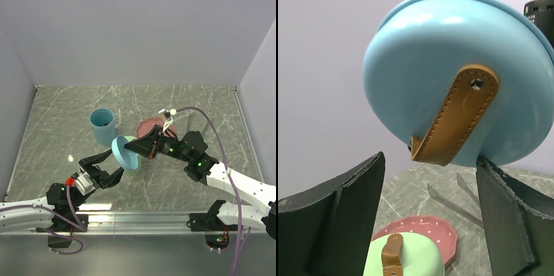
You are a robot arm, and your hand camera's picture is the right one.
**How far forward must the end effector still travel before its fingertips come level with the pink plate near [440, 231]? Answer in a sentence.**
Ignoring sideways offset, the pink plate near [440, 231] is ahead of the fingertips along the tool axis by 0.089 meters.

**How much do the fingers need to go left or right to get in line with the pink plate near [440, 231]? Answer in a sentence.**
The sideways correction needed to align the end effector with the pink plate near [440, 231] is 0.007 meters to the right.

**need to line the fingers up with the green lid near [405, 262], which way, left or right? Answer in a sentence.**
For alignment with the green lid near [405, 262], the direction of travel is left.

